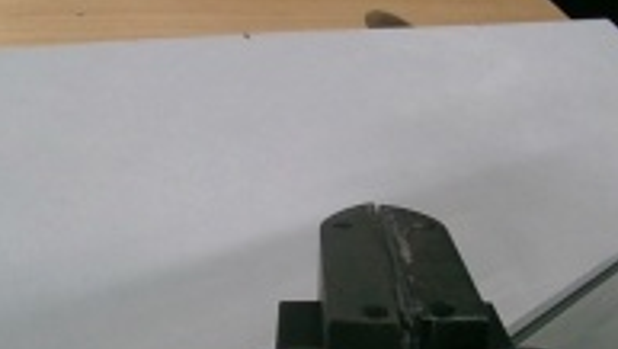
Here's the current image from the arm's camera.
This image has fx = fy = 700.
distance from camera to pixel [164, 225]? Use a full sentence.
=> The estimated depth of pixel [164, 225] from the camera is 23.0 cm.
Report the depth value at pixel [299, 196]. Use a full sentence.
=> The range from the camera to pixel [299, 196] is 27.1 cm.
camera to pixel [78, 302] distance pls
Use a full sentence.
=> The depth of pixel [78, 302] is 19.5 cm.
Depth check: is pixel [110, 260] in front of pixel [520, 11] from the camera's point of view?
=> yes
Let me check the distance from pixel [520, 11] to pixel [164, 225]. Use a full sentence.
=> The distance separating pixel [520, 11] and pixel [164, 225] is roughly 44.2 cm.
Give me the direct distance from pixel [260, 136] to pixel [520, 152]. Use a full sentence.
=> From pixel [260, 136] to pixel [520, 152] it is 16.1 cm.
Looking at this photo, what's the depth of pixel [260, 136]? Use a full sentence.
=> Pixel [260, 136] has a depth from the camera of 28.7 cm.
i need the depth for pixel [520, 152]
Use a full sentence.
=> The distance from the camera to pixel [520, 152] is 37.7 cm.
